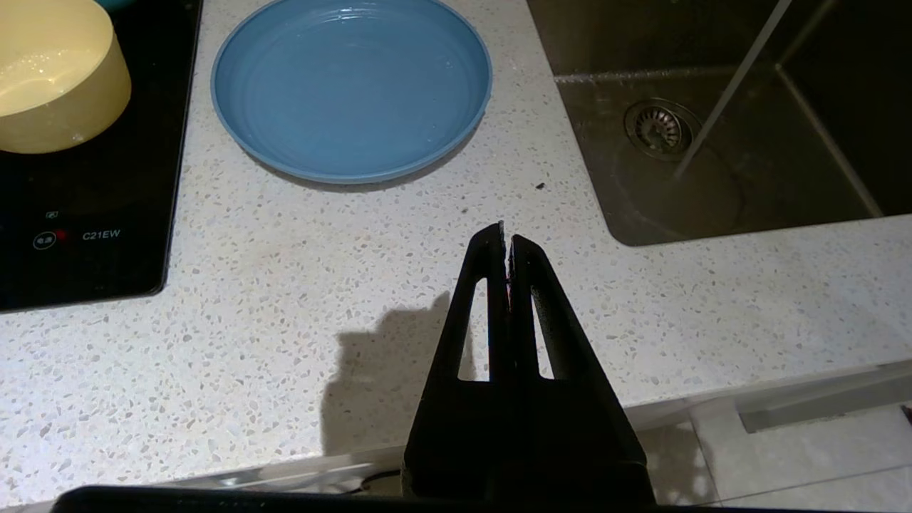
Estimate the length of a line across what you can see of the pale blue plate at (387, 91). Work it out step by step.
True span ≈ 19.8 cm
Edges: (211, 91), (490, 91)
Span in pixels = 490 − 211 = 279 px
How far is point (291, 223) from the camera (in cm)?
31.0
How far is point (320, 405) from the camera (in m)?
0.26
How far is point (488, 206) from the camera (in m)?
0.33
